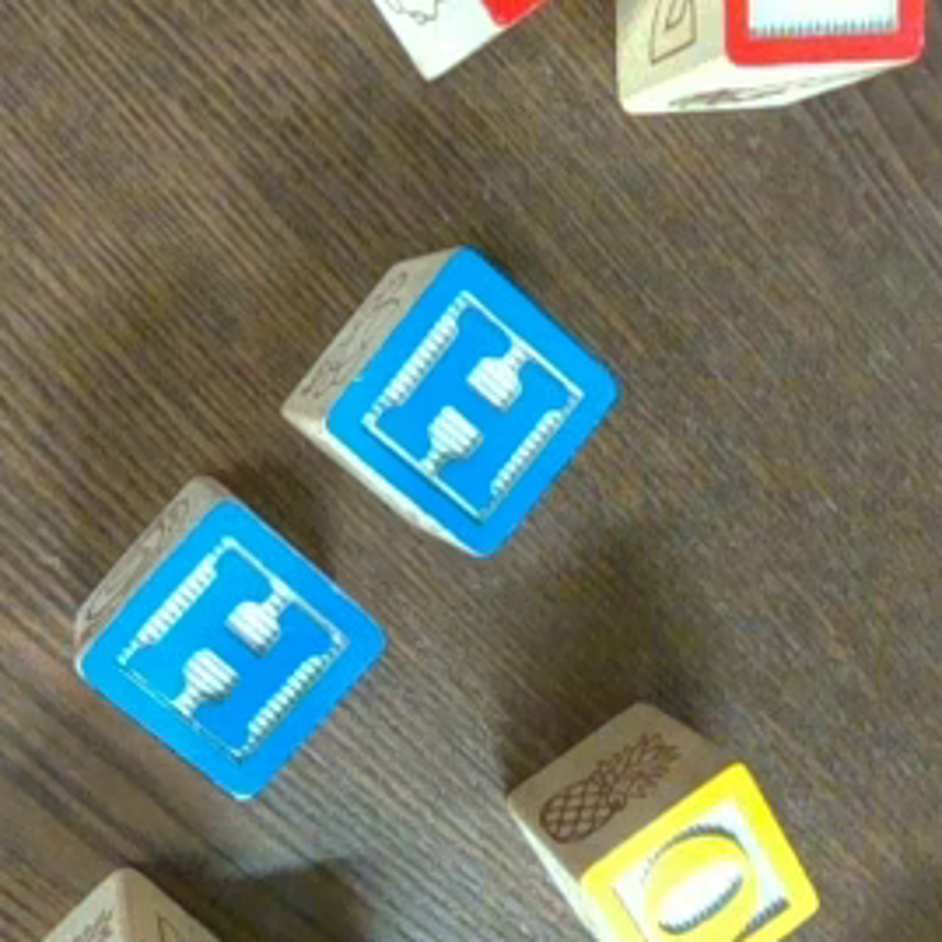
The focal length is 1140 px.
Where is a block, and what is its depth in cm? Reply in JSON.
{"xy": [449, 400], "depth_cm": 14.8}
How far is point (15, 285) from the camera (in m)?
0.16
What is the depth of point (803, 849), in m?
0.21
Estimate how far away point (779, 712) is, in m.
0.20
